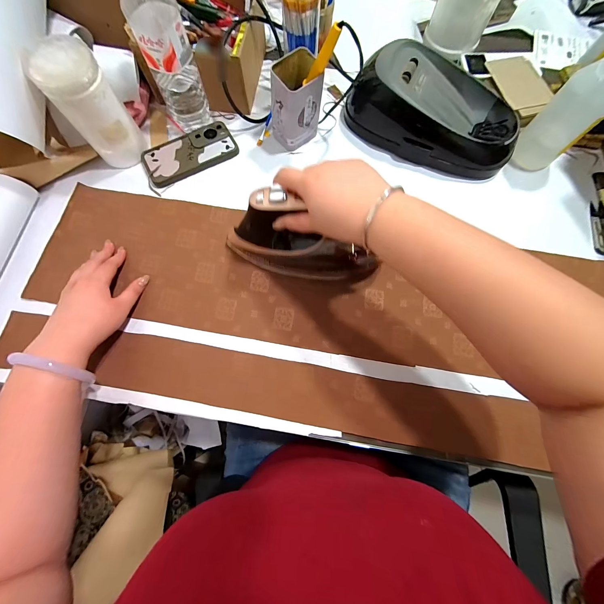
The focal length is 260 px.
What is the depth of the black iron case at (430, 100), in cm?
45.1
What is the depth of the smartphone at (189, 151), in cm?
47.7
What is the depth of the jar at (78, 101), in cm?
41.0
